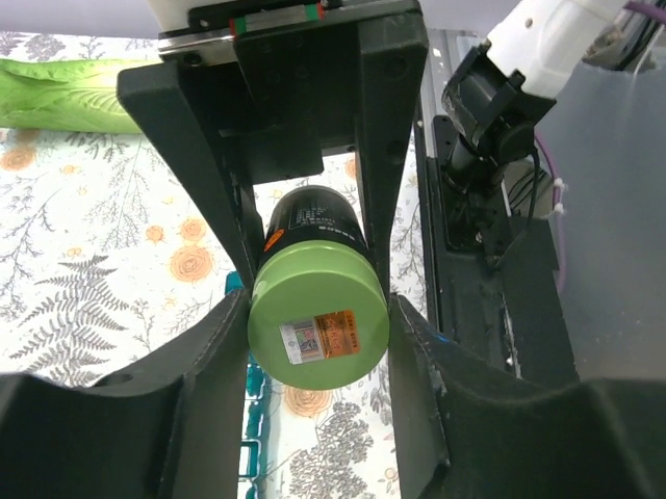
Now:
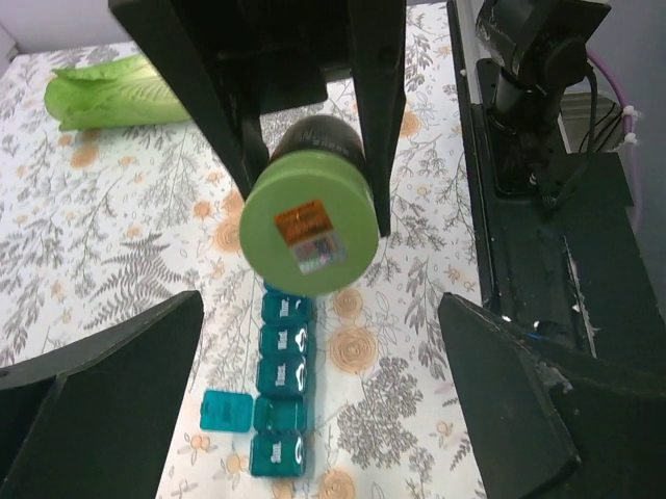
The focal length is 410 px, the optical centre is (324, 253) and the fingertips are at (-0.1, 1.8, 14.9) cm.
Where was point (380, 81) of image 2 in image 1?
[387, 171]
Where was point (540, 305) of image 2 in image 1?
[480, 356]
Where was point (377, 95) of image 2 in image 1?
[384, 183]
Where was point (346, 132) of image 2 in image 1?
[343, 208]
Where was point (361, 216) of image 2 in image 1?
[378, 316]
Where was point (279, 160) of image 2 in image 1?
[290, 250]
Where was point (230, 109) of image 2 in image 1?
[231, 188]
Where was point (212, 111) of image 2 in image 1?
[215, 192]
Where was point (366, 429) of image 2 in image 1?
[318, 475]
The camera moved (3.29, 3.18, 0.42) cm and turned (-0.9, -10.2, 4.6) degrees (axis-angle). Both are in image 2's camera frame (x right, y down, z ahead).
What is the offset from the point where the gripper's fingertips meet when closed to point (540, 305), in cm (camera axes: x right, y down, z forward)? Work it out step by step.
Same point in image 1: (480, 356)
Lens distortion: small
Corrected for the turn = (480, 356) rotated by (0.9, 10.2, -4.6) degrees = (578, 341)
Shift in x = 578 - 540 = 38 px
Pixels from centre = 578 - 324 = 254 px
Depth = (focal length * move right - pixels from centre * move ahead) / shift = (410 * 3.29 - 254 * 0.42) / 38 = (1348.9 - 106.68) / 38 = 1242.22 / 38 = 32.7 cm
Right of the camera ≈ 17.5 cm
Down from the camera ≈ 4.2 cm
Offset = (right, down, depth) - fingertips = (17.5, 4.2, 32.7) - (-0.1, 1.8, 14.9) = (17.6, 2.4, 17.8) cm
Is that point where the fingertips would close? no
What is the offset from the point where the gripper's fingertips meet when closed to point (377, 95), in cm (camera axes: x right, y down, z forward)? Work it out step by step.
Same point in image 1: (384, 183)
Lens distortion: small
Corrected for the turn = (384, 183) rotated by (0.9, 10.2, -4.6) degrees = (455, 165)
Shift in x = 455 - 377 = 78 px
Pixels from centre = 455 - 324 = 131 px
Depth = (focal length * move right - pixels from centre * move ahead) / shift = (410 * 3.29 - 131 * 0.42) / 78 = (1348.9 - 55.02) / 78 = 1293.88 / 78 = 16.6 cm
Right of the camera = (x - centre x) * depth / focal length = (377 - 324) * 16.6 / 410 = 2.1 cm
Down from the camera = (y - centre y) * depth / focal length = (95 - 253) * 16.6 / 410 = -6.4 cm
Offset = (right, down, depth) - fingertips = (2.1, -6.4, 16.6) - (-0.1, 1.8, 14.9) = (2.2, -8.2, 1.7) cm
Is that point where the fingertips would close? no
